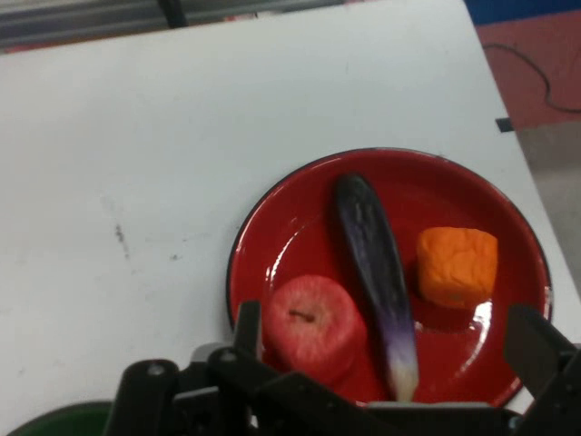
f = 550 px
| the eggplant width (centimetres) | 3.0 |
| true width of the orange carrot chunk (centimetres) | 5.4 |
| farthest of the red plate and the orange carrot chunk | red plate |
